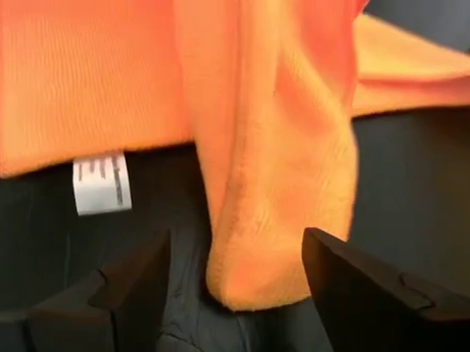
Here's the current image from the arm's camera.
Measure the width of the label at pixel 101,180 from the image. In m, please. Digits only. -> 0.021
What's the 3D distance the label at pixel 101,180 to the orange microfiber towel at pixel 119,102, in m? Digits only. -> 0.041
